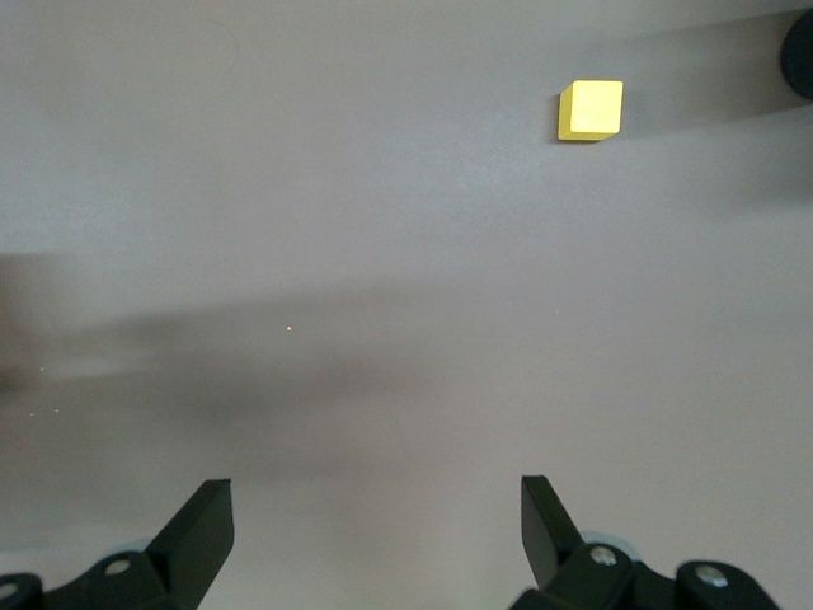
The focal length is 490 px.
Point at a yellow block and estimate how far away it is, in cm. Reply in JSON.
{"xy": [590, 111], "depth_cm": 48.8}
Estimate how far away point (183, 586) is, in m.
0.119
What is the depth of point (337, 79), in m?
0.533
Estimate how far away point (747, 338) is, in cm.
56.6
